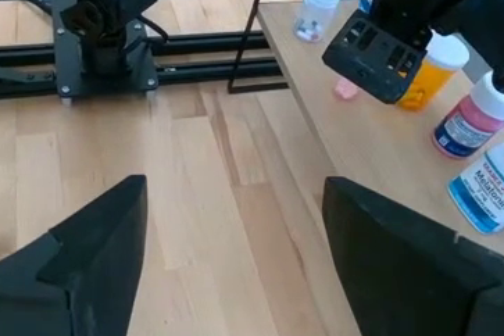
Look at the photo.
Scanning the photo from top to bottom, which of the white cap at 499,104 or the small white bottle at 317,14 would you reach last? The white cap.
Starting your eye at the white cap at 499,104 in the image and moving it to the small white bottle at 317,14, does your gaze move right or left? Left.
Would sliding the white cap at 499,104 rightward in the image start closing the horizontal gap to the small white bottle at 317,14? No.
